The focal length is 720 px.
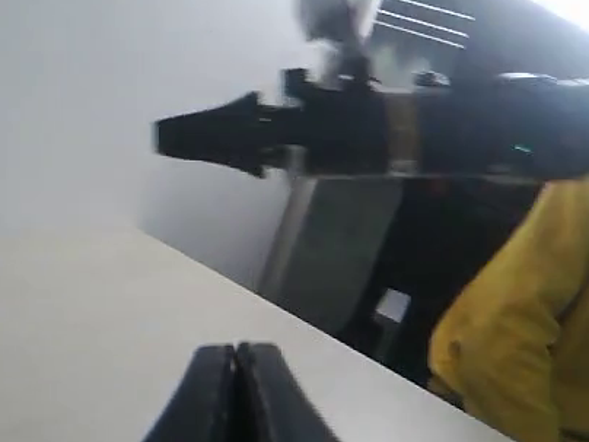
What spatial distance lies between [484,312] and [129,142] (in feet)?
2.13

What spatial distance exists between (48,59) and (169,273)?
0.35 m

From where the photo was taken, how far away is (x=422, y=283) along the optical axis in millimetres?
2579

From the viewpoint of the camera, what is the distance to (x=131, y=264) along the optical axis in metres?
1.03

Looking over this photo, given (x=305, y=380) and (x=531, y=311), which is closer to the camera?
(x=305, y=380)

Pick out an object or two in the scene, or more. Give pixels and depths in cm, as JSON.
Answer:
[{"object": "yellow shirt", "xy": [560, 312], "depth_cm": 118.6}]

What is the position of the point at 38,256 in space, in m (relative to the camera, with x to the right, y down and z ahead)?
(-0.339, 0.047, 0.929)

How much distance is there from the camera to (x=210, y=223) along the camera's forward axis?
1.40 m

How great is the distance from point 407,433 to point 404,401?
0.09 meters

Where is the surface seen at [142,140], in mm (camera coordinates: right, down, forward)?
(-237, -125, 1101)

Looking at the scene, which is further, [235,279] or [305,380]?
[235,279]

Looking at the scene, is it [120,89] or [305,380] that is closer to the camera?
[305,380]

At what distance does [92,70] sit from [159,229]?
38.0 centimetres

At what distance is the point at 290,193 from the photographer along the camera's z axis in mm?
1691

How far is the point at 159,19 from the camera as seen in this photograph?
101.0 cm

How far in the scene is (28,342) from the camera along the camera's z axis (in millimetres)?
705

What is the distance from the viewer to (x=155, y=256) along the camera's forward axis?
43.70 inches

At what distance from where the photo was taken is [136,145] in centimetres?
109.3
